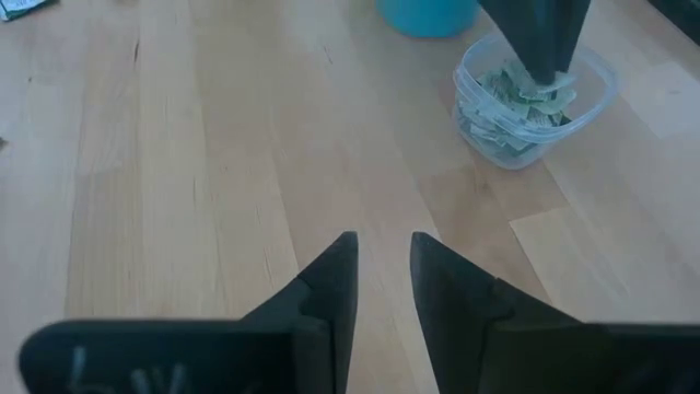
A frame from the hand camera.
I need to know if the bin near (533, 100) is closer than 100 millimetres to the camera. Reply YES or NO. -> NO
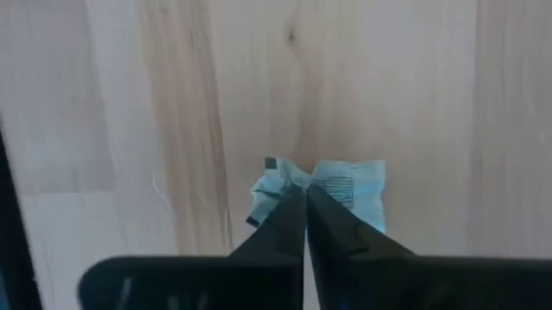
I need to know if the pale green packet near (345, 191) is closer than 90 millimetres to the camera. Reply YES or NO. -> NO
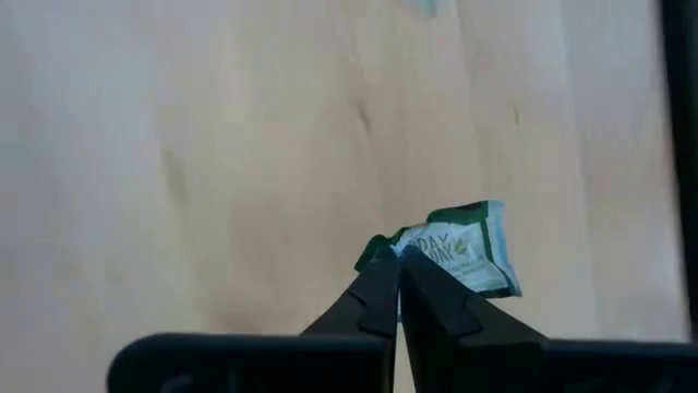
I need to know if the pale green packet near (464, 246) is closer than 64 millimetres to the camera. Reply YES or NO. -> NO
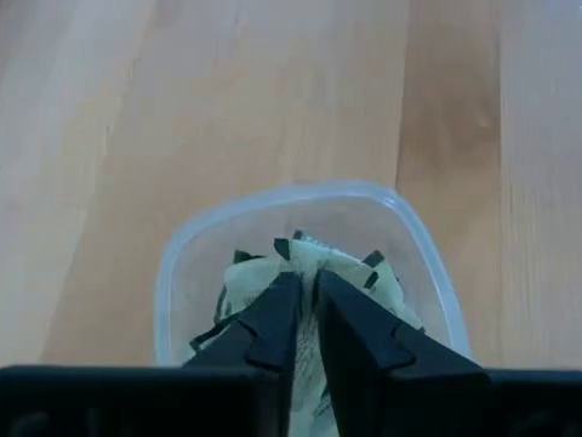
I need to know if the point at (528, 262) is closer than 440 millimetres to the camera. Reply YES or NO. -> YES
